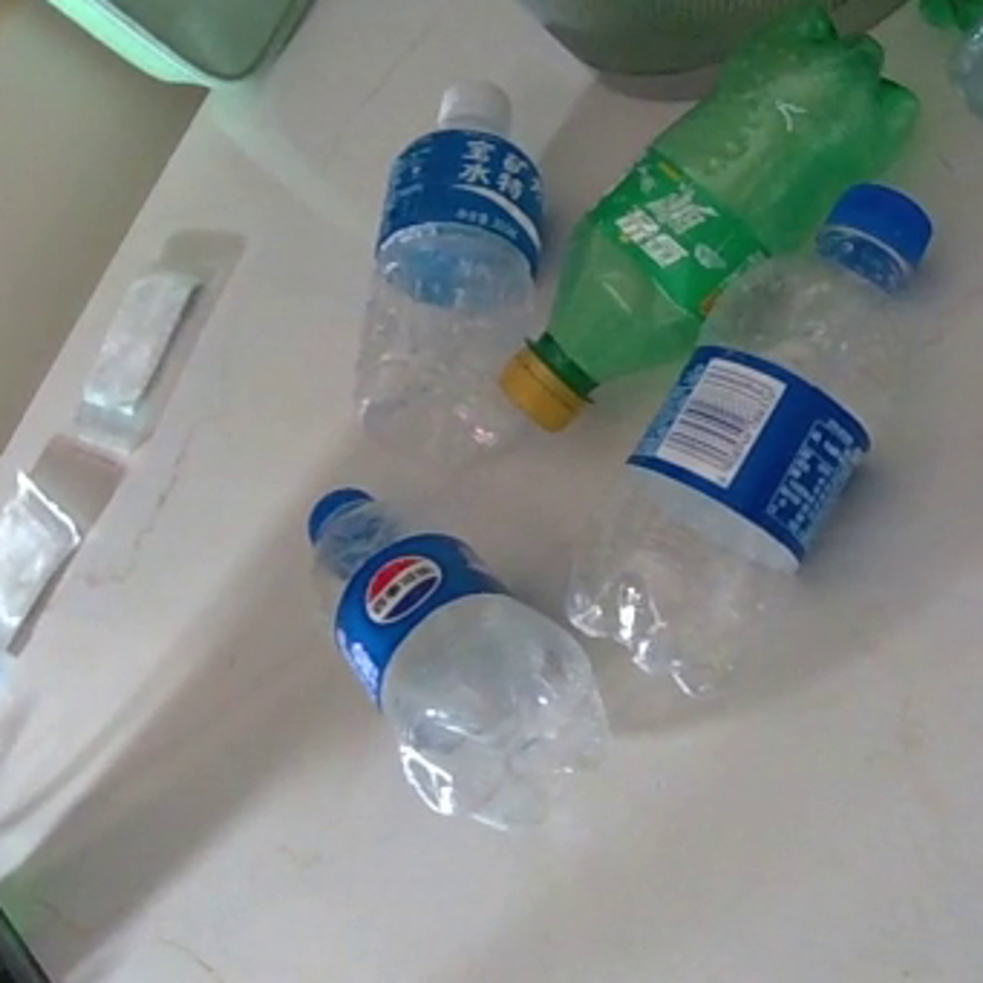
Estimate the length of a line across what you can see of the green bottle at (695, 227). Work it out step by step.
True size ≈ 16.0 cm
Endpoints: (518, 405), (878, 44)
Size in pixels = √((878 − 518)² + (405 − 44)²) = 510 px
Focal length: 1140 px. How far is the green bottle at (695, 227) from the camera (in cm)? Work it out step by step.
Depth = focal length × true size / size in pixels = 1140 × 16.0 / 510 = 35.8 cm
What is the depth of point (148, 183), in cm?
80.0
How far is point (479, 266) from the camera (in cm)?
42.9
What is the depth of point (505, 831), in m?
0.358
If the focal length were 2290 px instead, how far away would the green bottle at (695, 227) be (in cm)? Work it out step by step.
Depth = focal length × true size / size in pixels = 2290 × 16.0 / 510 = 71.8 cm
